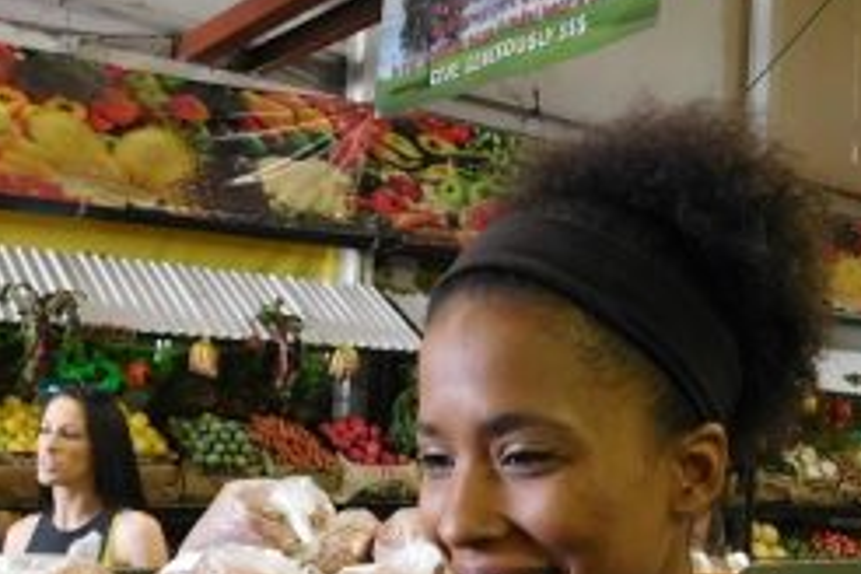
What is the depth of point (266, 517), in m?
2.707
